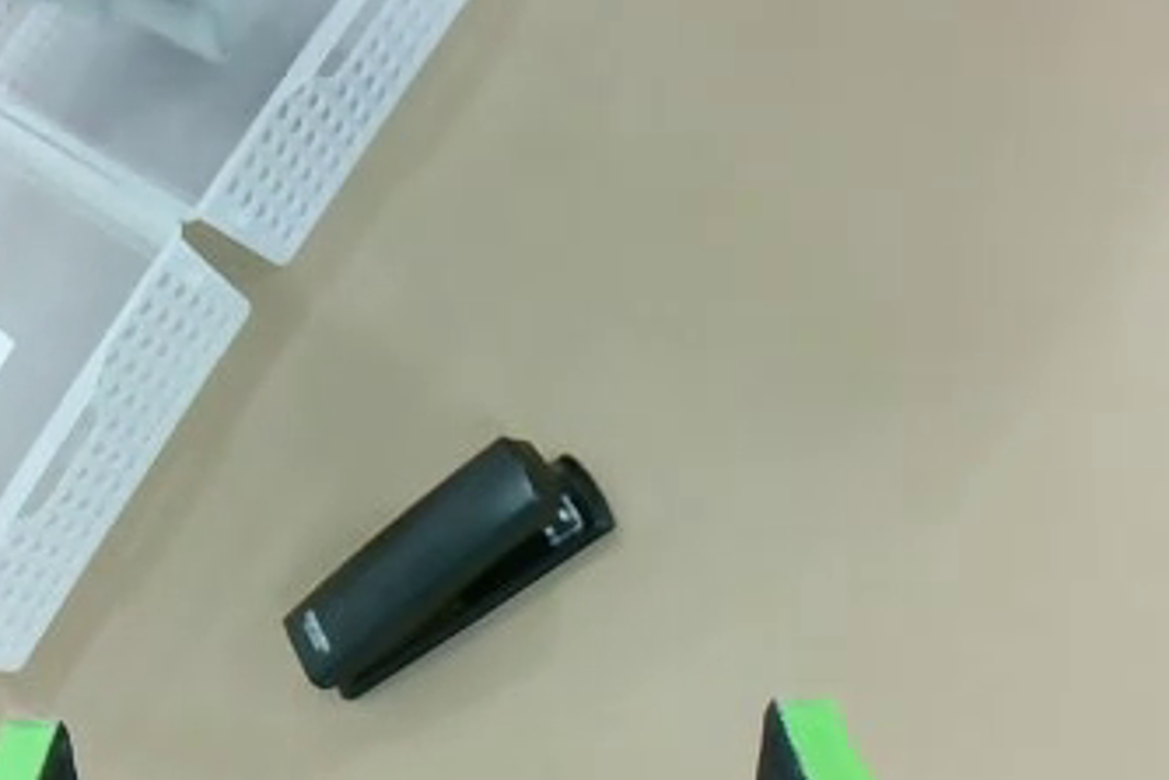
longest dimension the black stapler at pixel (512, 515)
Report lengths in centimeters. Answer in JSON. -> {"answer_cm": 11.9}
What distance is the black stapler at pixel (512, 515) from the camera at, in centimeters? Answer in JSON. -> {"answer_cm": 41.7}
